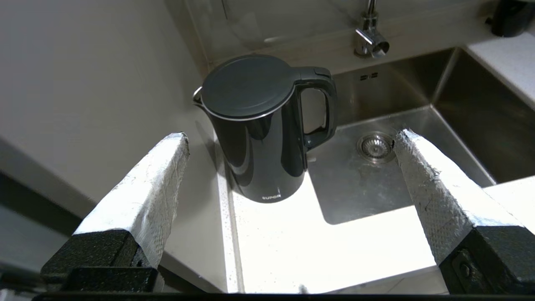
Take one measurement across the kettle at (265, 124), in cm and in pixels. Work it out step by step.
Actual size: about 18.1 cm
Edges: (221, 148), (335, 88)
Size in pixels = sqrt((335 - 221)^2 + (148 - 88)^2) = 129 px
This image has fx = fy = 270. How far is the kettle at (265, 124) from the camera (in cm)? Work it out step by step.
Depth = focal length * actual size / size in pixels = 270 * 18.1 / 129 = 37.9 cm
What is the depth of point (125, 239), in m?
0.07
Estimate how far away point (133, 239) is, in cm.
7.1
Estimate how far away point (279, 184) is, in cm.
44.9
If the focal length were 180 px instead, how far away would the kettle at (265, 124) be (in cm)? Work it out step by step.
Depth = focal length * actual size / size in pixels = 180 * 18.1 / 129 = 25.3 cm
